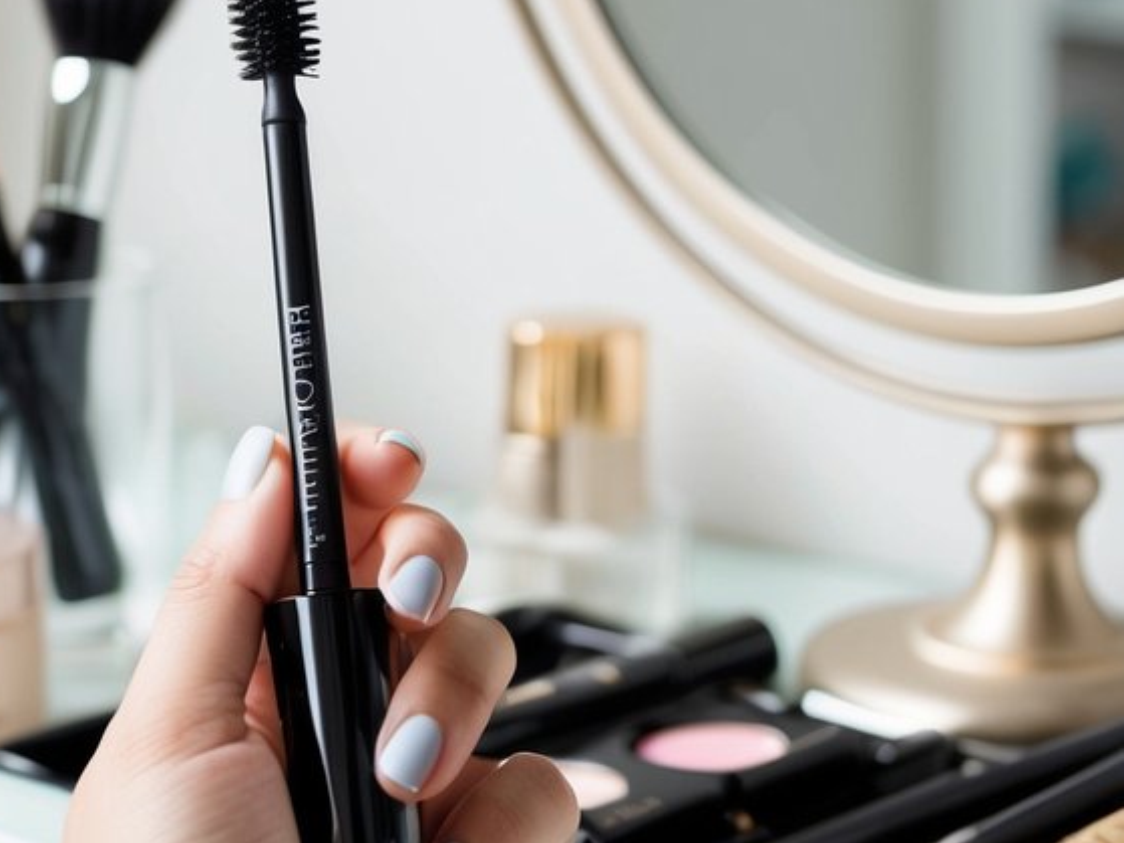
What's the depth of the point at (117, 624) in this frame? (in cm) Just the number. 91.2
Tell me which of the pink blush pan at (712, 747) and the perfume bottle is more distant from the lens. perfume bottle
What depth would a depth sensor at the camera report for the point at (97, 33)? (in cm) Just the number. 90.9
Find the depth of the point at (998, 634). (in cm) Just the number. 85.6
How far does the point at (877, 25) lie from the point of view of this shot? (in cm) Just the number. 88.1
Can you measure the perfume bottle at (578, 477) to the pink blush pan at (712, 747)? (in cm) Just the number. 13.1
